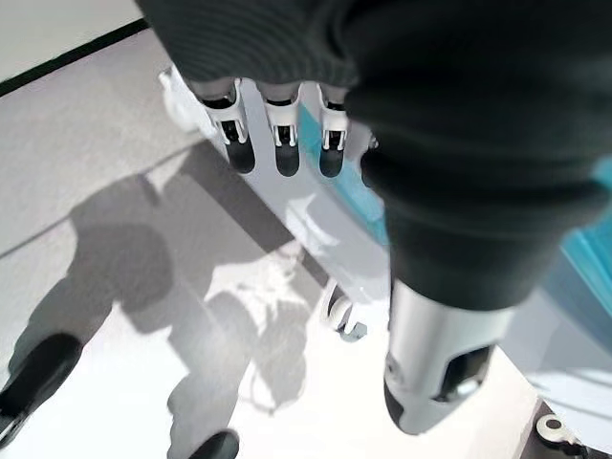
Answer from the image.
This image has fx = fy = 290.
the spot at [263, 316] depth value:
0.667 m.
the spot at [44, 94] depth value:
0.545 m.
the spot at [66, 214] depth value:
0.545 m.
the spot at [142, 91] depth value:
0.602 m.
